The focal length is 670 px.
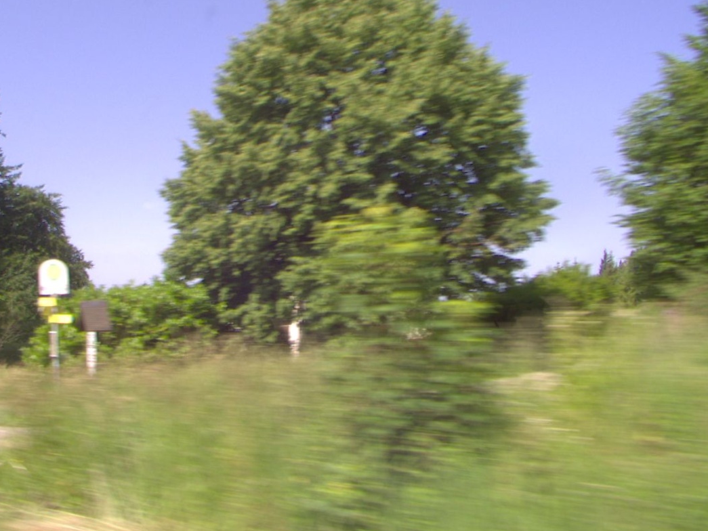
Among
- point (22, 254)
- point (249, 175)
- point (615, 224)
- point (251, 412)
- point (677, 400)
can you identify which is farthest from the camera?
point (22, 254)

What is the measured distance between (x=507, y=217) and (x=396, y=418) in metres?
14.6

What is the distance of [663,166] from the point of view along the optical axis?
1675 cm

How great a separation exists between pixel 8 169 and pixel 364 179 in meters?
64.5

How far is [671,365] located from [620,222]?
16423 millimetres

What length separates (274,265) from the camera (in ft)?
63.3

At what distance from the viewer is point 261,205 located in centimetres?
1889

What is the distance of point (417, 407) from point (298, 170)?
1233 cm

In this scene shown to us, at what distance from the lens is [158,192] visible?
63.8 feet

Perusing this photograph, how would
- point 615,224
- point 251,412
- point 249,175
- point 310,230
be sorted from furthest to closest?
1. point 615,224
2. point 310,230
3. point 249,175
4. point 251,412

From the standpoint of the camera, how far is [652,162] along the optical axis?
16708 mm

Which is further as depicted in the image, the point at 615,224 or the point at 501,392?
the point at 615,224

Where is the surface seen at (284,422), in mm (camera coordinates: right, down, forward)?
(-578, 1244, 5365)

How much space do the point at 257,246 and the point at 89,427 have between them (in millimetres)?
11254

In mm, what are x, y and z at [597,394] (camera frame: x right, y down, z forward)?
(1805, 942, 5217)

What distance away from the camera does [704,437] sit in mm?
4753

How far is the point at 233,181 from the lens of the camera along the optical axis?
1748 cm

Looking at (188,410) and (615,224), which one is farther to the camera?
(615,224)

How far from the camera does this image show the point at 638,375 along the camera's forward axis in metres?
4.91

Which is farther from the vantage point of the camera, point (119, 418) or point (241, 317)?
point (241, 317)

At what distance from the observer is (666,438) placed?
15.4 ft

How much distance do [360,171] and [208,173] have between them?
179 inches

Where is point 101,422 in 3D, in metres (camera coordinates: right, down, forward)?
(-2.22, 1.33, 5.56)
